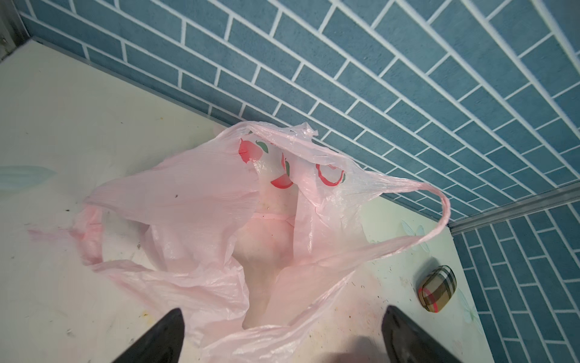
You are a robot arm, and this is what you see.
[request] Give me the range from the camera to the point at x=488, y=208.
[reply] ~0.662 metres
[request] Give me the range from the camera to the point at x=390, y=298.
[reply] ~0.459 metres
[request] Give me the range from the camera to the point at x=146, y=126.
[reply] ~0.352 metres
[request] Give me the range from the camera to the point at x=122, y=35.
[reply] ~0.334 metres
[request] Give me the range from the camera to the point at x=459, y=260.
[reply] ~0.697 metres
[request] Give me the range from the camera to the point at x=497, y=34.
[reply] ~0.294 metres
